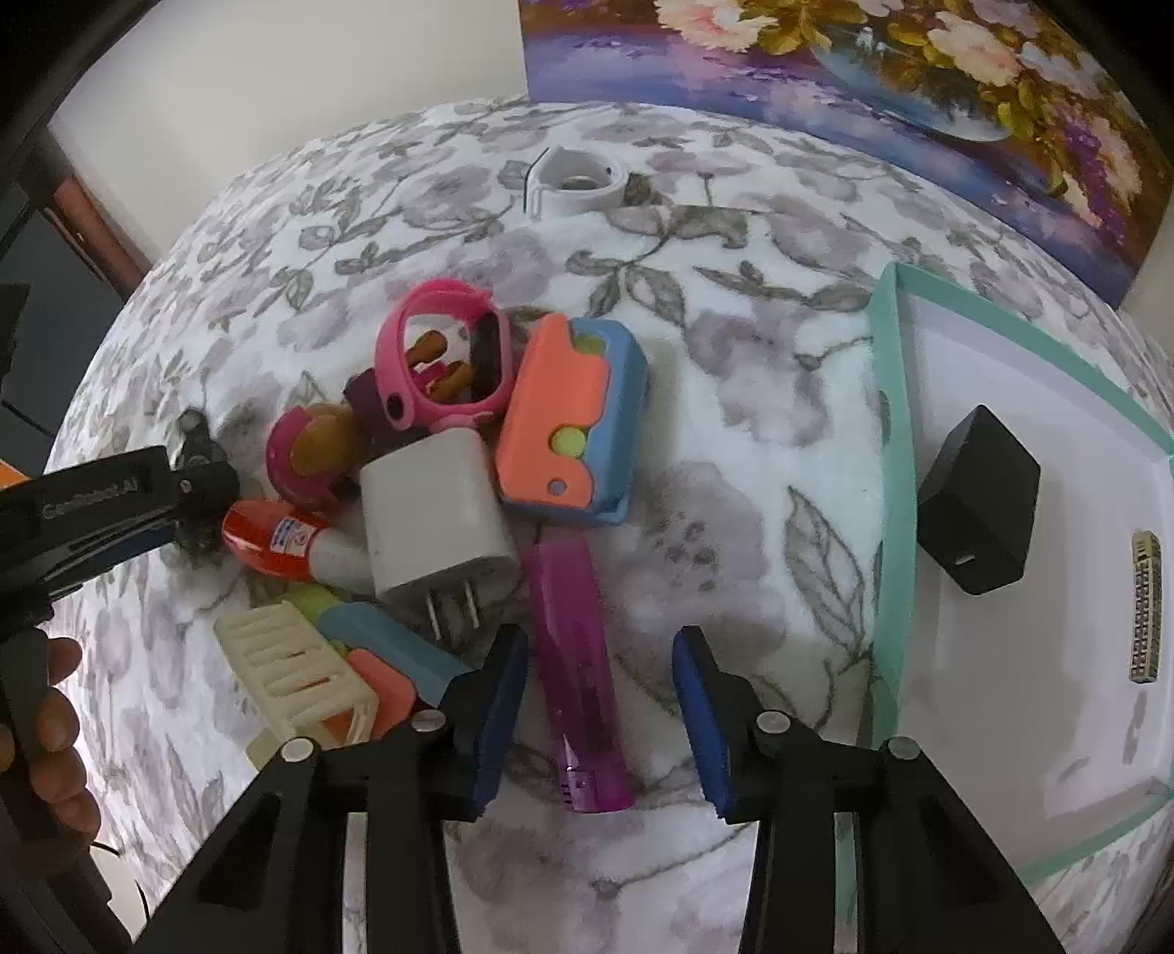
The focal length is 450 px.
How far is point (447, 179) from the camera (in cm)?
22.2
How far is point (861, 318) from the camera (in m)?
0.159
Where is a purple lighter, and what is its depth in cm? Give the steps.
Position in the image: (580, 661)
Edges: (541, 682), (610, 670)
Size in pixels = sqrt((610 - 541)**2 + (682 - 670)**2) = 70 px
Physical size ~ 1.9 cm
Depth = focal length * physical size / size in pixels = 450 * 1.9 / 70 = 12.2 cm
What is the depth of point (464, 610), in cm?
13.6
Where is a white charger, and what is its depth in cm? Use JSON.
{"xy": [434, 514], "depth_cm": 11.9}
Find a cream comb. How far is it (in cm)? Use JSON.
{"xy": [294, 668], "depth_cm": 9.5}
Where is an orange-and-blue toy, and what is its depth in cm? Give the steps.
Position in the image: (573, 419)
Edges: (509, 407), (638, 430)
Size in pixels = sqrt((638 - 509)**2 + (430 - 407)**2) = 131 px
Physical size ~ 4.0 cm
Depth = focal length * physical size / size in pixels = 450 * 4.0 / 131 = 13.7 cm
